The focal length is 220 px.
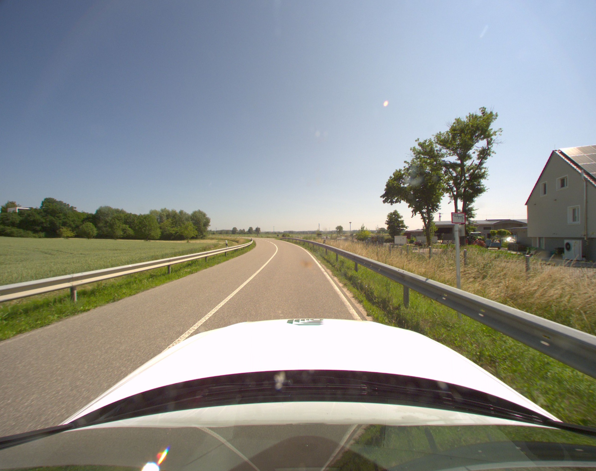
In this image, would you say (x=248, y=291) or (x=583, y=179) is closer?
(x=248, y=291)

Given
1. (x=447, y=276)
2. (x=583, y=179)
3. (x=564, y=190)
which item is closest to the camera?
(x=447, y=276)

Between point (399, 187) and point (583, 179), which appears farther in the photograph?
point (399, 187)

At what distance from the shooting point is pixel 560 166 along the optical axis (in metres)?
21.6

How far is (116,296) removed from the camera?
19.8 feet

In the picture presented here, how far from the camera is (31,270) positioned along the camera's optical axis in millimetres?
12444

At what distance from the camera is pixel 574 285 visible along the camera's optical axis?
4932 millimetres

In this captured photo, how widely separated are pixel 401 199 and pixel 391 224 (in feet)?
65.1

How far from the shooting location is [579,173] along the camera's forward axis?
63.2 ft

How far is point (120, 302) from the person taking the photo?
563 cm

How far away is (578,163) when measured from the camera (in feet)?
64.6

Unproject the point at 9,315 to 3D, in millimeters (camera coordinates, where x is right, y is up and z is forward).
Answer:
(-5509, -1517, 4197)

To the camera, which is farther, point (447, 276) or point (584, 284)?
point (447, 276)

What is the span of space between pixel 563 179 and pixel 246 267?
1208 inches

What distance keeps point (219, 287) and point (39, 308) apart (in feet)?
12.4

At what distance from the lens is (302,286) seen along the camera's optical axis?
668 cm

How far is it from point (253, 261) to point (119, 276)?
794 cm

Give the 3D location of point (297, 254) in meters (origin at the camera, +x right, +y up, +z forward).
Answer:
(-0.38, -1.58, 18.11)

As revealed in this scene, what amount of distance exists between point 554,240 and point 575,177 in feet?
22.1

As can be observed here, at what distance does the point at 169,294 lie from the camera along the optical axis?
6.36m

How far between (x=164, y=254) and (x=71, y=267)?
9.14m

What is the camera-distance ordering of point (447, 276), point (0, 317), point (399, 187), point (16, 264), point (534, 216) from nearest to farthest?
point (0, 317) < point (447, 276) < point (16, 264) < point (534, 216) < point (399, 187)

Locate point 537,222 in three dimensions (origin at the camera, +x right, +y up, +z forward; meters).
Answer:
(26.81, 1.38, 25.43)
